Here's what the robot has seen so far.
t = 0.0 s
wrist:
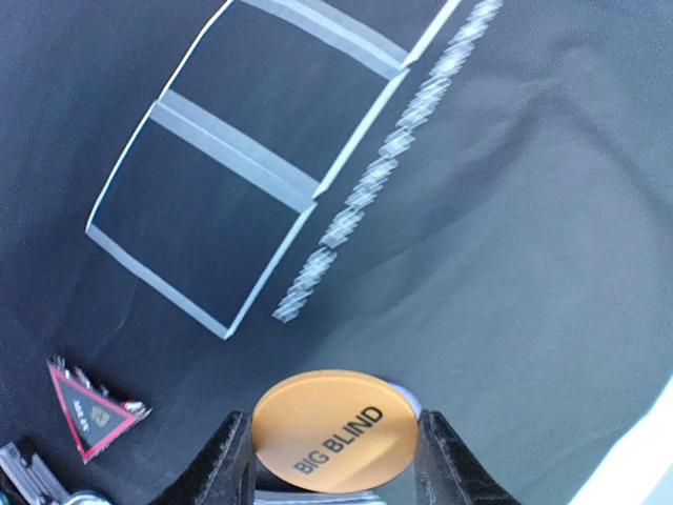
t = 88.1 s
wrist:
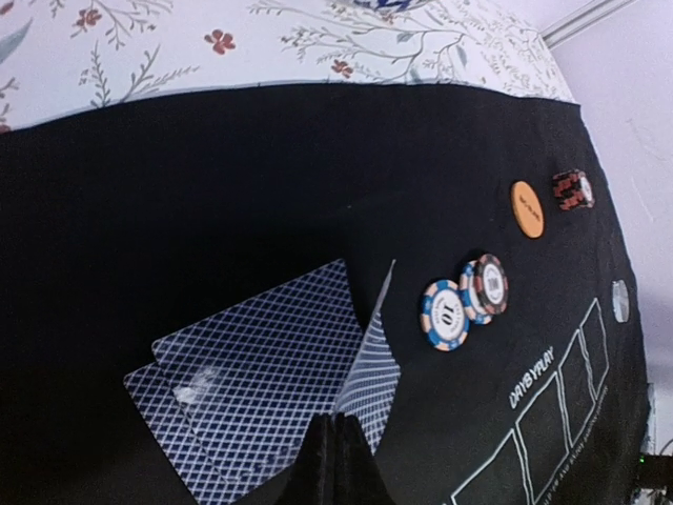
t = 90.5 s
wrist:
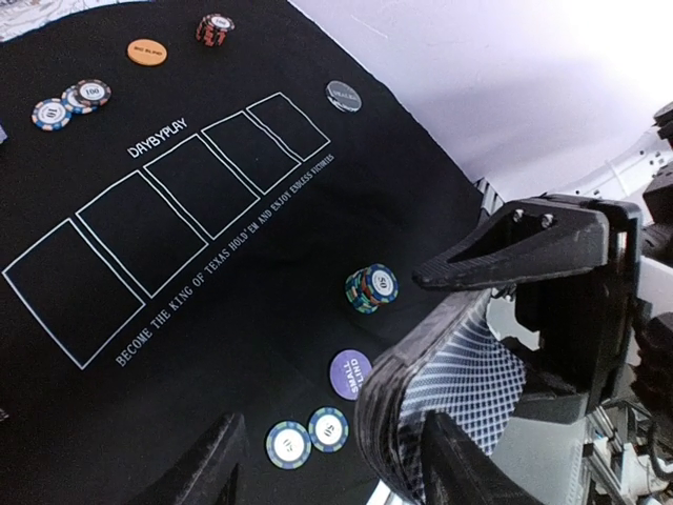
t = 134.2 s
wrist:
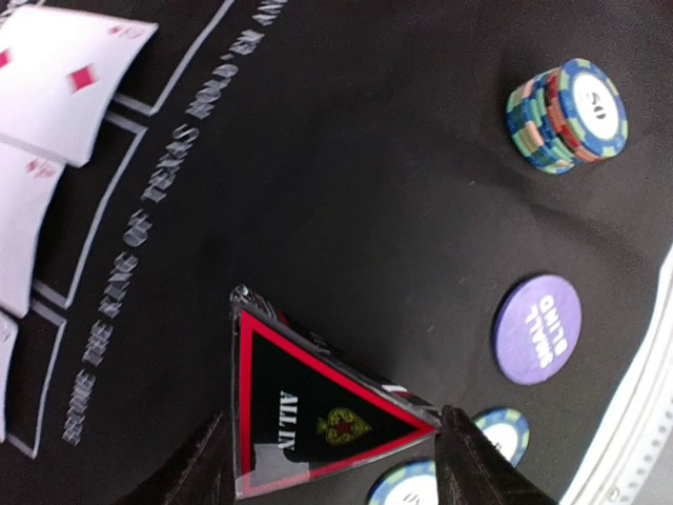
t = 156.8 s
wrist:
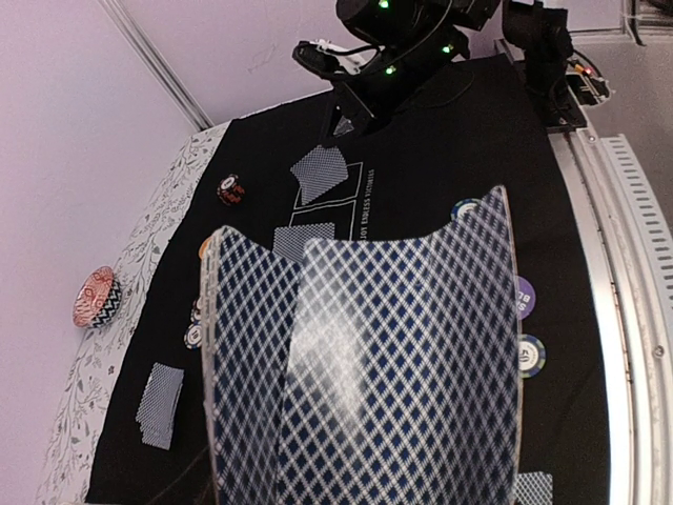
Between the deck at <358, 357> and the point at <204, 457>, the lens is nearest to the deck at <358, 357>.
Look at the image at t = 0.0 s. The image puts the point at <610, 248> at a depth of 16 cm.
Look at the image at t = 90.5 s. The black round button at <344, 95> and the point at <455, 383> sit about 50 cm from each other.
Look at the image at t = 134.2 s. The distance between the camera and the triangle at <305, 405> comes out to 8 cm.
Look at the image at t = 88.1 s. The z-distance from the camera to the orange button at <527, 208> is 27 cm.
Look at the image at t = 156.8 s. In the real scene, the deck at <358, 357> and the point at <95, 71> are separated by 82 cm, point to point.
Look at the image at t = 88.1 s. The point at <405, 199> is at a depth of 19 cm.
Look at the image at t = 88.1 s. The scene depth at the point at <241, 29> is 16 cm.
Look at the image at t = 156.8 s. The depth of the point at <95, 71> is 58 cm.
